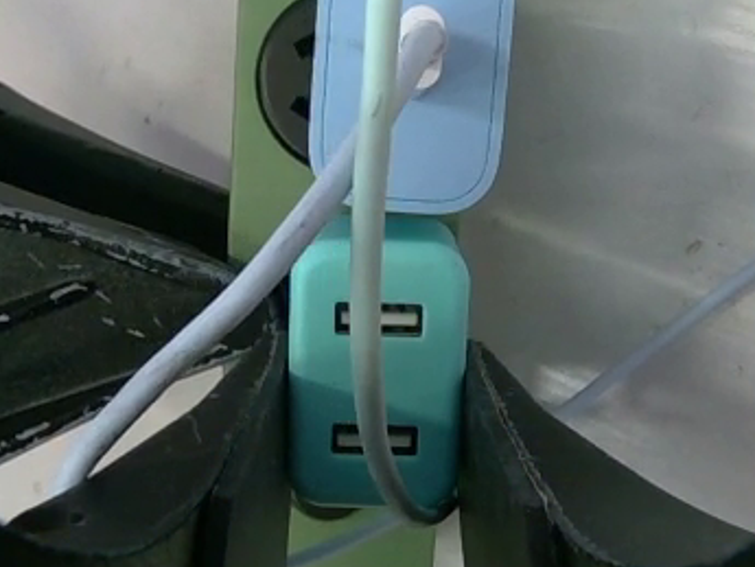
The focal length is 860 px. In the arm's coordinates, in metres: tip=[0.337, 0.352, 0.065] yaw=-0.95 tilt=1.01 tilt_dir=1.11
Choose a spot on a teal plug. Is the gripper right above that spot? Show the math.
Teal plug: pixel (425, 377)
Spot straight below the gripper: (377, 362)
Gap right in the picture ≈ 0.016 m
Gap up in the picture ≈ 0.000 m
Picture right, in the arm's axes = (cos(yaw), sin(yaw)) = (cos(-0.95), sin(-0.95)) = (0.582, -0.813)
Picture up, in the arm's axes = (-sin(yaw), cos(yaw)) = (0.813, 0.582)
Move = gap right × picture right + gap up × picture up = 0.016 × (0.582, -0.813) + 0.000 × (0.813, 0.582) = (0.009, -0.013) m
New position = tip + move = (0.337, 0.352) + (0.009, -0.013) = (0.346, 0.339) m
Distance to move = √(0.009² + (-0.013)²) = 0.016 m
Lined up (within 0.02 m)? 0.016 < 0.02, so yes
